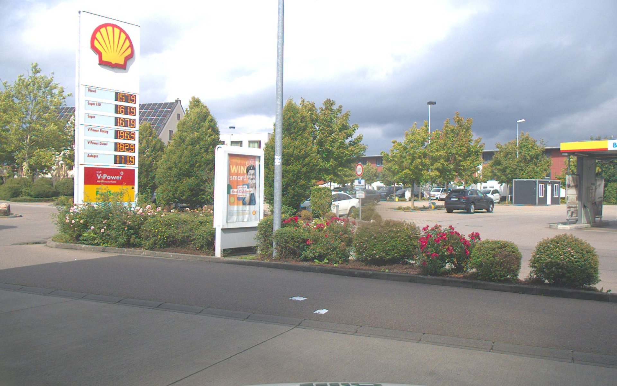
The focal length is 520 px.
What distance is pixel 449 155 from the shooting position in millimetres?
42644

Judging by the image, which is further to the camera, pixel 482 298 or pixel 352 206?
pixel 352 206

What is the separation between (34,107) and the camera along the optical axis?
199 ft

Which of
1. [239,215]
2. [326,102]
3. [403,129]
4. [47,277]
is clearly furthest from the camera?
[403,129]

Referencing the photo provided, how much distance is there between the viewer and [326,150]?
29702mm

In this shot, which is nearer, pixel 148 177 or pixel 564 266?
pixel 564 266

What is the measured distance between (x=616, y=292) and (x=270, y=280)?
6173 millimetres

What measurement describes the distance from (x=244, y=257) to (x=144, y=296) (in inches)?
175

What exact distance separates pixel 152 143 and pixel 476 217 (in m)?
23.1

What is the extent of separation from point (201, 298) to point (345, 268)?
3315mm

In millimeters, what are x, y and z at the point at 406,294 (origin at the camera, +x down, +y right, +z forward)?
(1556, 1457, 8104)

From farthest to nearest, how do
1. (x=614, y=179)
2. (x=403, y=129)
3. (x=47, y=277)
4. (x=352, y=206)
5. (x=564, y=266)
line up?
(x=614, y=179) > (x=403, y=129) > (x=352, y=206) > (x=47, y=277) > (x=564, y=266)

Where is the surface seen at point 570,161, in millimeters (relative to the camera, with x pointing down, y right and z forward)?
(-1207, 11643, 23525)

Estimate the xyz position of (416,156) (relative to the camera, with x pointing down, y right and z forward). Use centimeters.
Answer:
(-232, 758, 3809)

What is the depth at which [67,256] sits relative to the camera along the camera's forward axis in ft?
42.5

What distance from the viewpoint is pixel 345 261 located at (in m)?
10.7

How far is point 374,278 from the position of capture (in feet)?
31.6

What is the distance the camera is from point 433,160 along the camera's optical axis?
1588 inches

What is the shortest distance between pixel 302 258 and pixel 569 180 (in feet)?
55.4

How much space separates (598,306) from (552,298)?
0.66 m

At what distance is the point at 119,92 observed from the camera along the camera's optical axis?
17.5 m

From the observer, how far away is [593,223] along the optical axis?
2510cm

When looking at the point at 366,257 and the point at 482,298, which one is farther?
the point at 366,257
